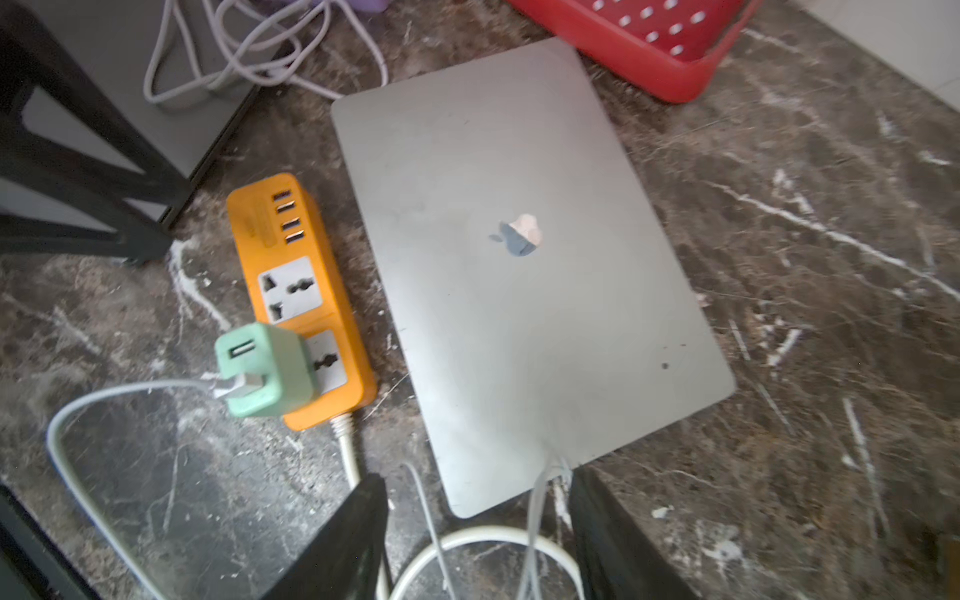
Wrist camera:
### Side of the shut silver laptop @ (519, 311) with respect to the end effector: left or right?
Right.

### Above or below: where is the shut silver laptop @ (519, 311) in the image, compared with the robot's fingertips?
The shut silver laptop @ (519, 311) appears above the robot's fingertips in the image.

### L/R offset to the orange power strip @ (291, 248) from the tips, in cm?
My estimate is 12.6 cm left.

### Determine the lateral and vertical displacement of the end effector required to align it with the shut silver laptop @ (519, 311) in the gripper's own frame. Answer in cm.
It's 2.8 cm right and 2.7 cm down in the gripper's frame.

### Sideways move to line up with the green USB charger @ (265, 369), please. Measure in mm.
Around 104 mm left.

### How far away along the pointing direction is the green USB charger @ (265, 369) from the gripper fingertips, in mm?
Roughly 68 mm.

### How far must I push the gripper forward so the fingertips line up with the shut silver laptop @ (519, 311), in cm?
14.7 cm forward.

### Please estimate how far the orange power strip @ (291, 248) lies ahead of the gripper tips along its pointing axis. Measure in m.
About 0.149 m.

